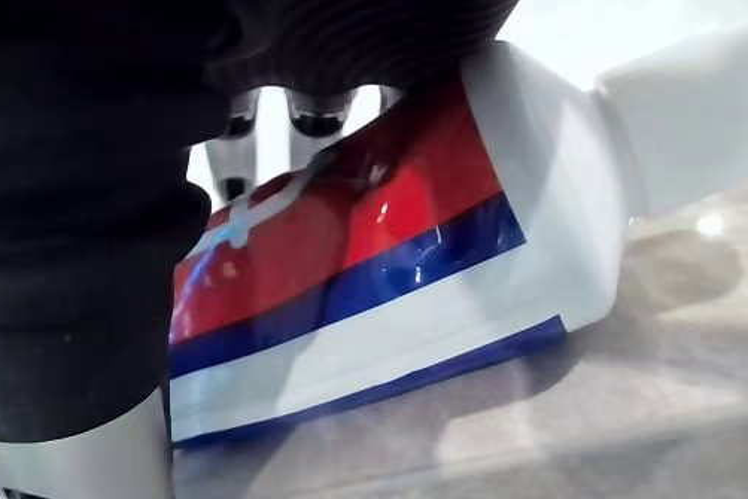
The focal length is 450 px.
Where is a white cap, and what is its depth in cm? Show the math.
Pixel: (701, 112)
Endpoints: (690, 41), (738, 181)
Apparent span = sqrt((738 - 690)**2 + (181 - 41)**2) = 148 px
Real span ~ 2.3 cm
Depth = focal length * real span / apparent span = 450 * 2.3 / 148 = 7.0 cm
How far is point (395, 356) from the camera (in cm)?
7.9
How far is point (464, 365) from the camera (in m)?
0.077
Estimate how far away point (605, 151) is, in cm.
6.9
